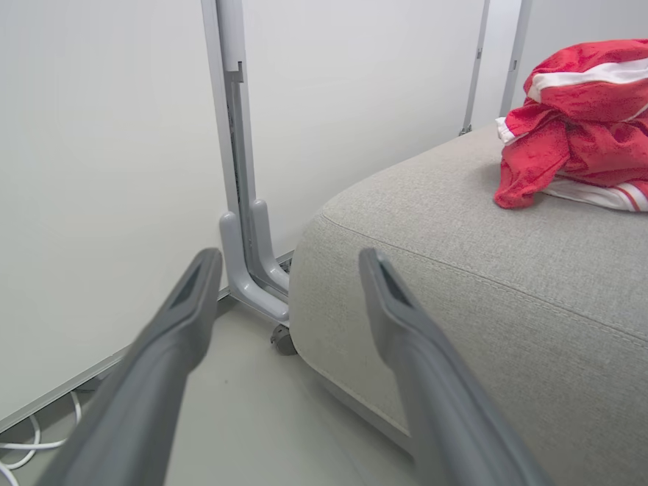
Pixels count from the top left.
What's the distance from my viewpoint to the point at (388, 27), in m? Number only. 0.874
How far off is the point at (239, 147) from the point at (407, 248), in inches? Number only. 16.2
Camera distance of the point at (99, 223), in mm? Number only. 501
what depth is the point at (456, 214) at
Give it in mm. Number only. 397
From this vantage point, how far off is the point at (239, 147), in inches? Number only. 25.9
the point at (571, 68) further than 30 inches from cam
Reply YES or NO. NO.
